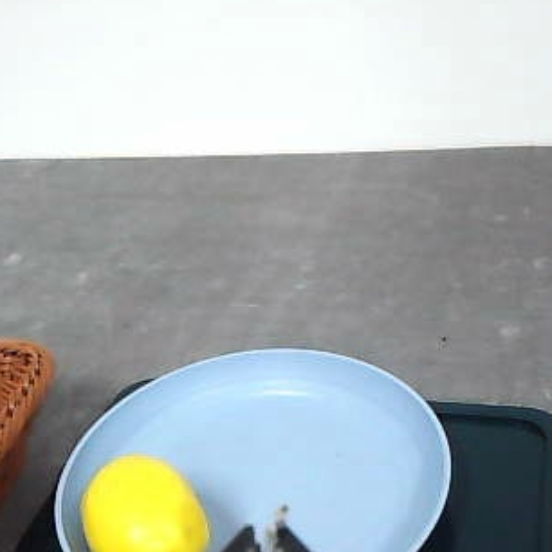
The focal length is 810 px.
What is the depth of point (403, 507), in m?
0.394
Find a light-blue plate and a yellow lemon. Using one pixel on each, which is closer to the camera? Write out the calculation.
Light-blue plate: at (314, 433), depth: about 44.5 cm
Yellow lemon: at (147, 527), depth: about 35.0 cm
Depths: 35.0 < 44.5
Closer: yellow lemon
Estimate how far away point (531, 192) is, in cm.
64.7
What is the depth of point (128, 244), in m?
0.672
